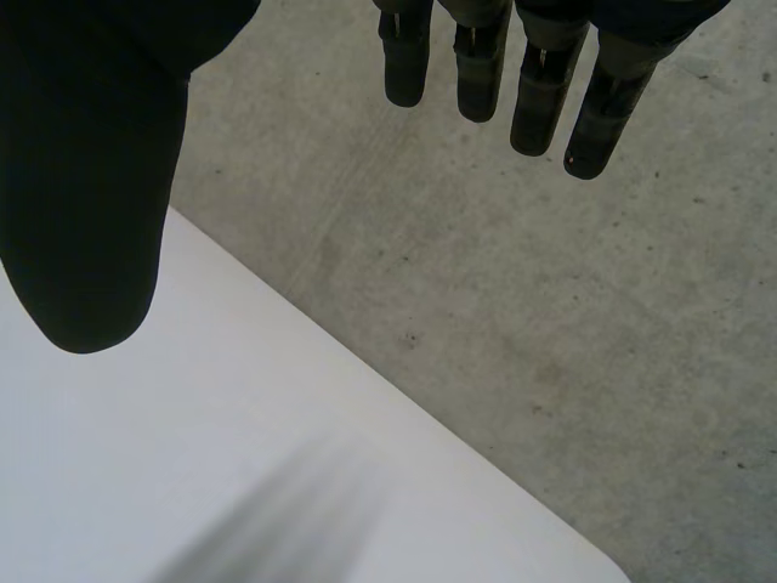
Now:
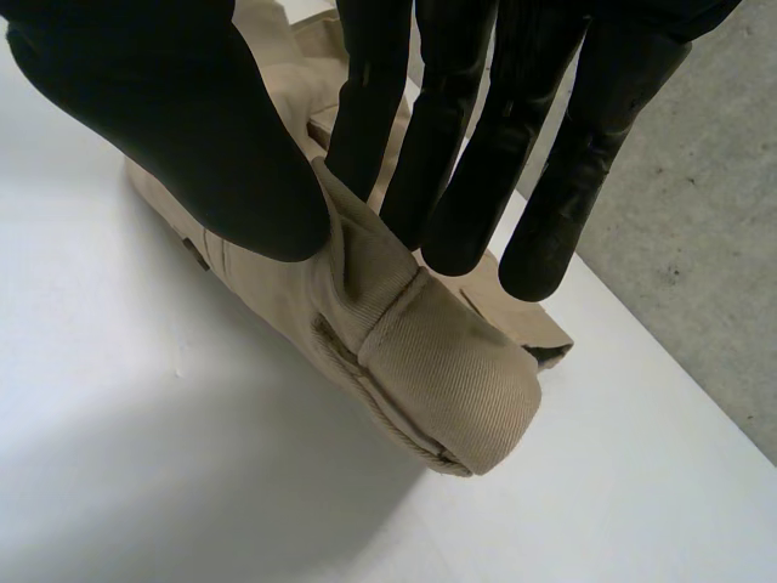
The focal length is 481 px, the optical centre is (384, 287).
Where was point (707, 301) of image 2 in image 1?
[440, 358]
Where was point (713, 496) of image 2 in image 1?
[455, 547]
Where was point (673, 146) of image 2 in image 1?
[386, 231]
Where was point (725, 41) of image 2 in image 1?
[403, 146]
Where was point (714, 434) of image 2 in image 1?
[462, 477]
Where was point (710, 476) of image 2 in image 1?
[454, 527]
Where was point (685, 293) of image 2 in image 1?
[423, 354]
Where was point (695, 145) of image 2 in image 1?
[401, 229]
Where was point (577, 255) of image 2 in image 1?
[332, 336]
